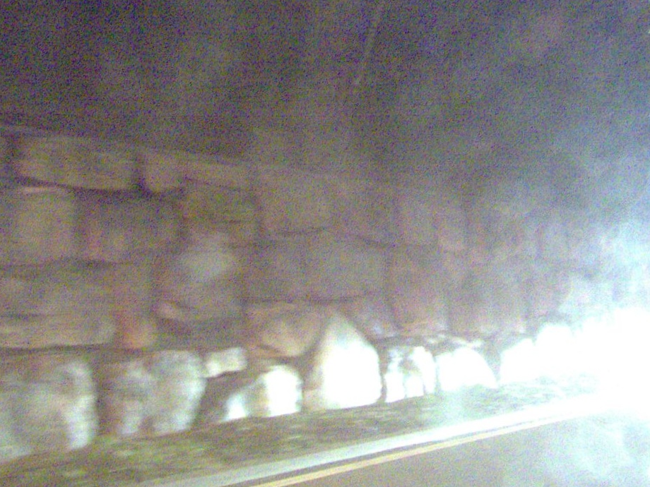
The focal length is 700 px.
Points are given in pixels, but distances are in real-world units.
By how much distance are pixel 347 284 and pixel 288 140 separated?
5676 millimetres

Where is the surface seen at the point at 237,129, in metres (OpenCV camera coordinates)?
(-1.52, -1.89, 12.09)

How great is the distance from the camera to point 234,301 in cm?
663

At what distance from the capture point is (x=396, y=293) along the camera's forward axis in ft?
27.6

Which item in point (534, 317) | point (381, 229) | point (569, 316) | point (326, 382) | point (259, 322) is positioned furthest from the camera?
point (569, 316)

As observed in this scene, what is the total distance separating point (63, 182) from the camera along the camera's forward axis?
5628 mm

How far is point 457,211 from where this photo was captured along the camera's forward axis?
952cm

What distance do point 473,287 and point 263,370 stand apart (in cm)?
382

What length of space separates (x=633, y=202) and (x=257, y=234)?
17624 mm

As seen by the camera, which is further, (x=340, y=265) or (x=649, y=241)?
(x=649, y=241)

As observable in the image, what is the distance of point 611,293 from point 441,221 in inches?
180

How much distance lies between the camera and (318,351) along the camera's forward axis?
24.1ft

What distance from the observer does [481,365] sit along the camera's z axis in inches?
370

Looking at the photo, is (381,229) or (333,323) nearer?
(333,323)

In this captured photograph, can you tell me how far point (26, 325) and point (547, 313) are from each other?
26.5 feet

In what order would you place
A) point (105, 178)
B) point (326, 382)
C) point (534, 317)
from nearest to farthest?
point (105, 178)
point (326, 382)
point (534, 317)

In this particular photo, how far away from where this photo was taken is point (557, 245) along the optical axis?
36.9 feet

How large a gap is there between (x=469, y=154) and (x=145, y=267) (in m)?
12.4

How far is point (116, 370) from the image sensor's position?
18.5 ft

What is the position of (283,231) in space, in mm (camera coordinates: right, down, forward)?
(-440, -114, 7359)

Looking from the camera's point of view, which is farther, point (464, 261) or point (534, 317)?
point (534, 317)

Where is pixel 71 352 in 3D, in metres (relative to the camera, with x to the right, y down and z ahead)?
(-2.07, 0.86, 5.54)

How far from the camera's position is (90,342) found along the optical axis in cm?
555
